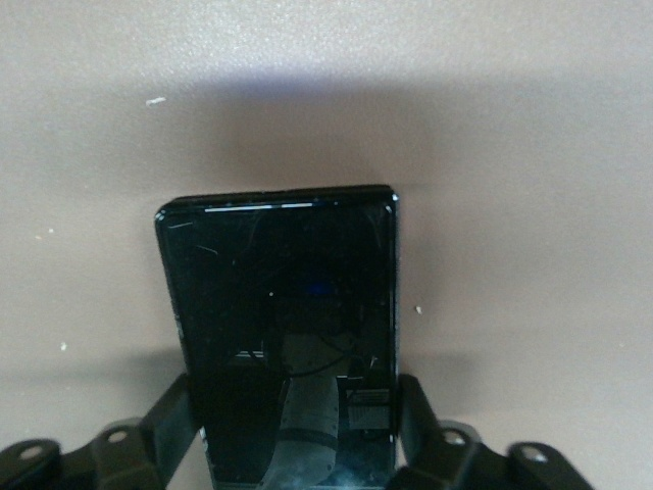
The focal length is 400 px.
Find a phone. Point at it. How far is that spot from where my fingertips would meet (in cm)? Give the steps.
Where the fingertips would meet: pixel (303, 390), depth ≈ 16.4 cm
Phone: pixel (282, 278), depth ≈ 12.0 cm
Ahead = object depth − fingertip depth = 12.0 − 16.4 = -4.4 cm
Right of the fingertips ≈ -0.3 cm
Down from the fingertips ≈ -5.0 cm
Distance = √(ahead² + right² + down²) = √((-4.4)² + (-0.3)² + (-5.0)²) = 6.7 cm
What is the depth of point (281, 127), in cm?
11.3
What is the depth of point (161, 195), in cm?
12.0
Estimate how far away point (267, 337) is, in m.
0.13
